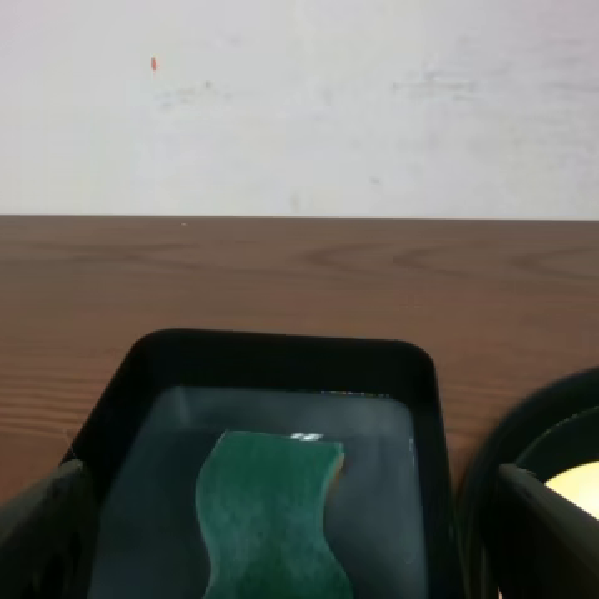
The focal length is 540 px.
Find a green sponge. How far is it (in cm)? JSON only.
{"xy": [272, 516], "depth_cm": 24.8}
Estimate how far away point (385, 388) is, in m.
0.352
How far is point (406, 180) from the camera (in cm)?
58.3
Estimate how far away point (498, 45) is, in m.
0.507
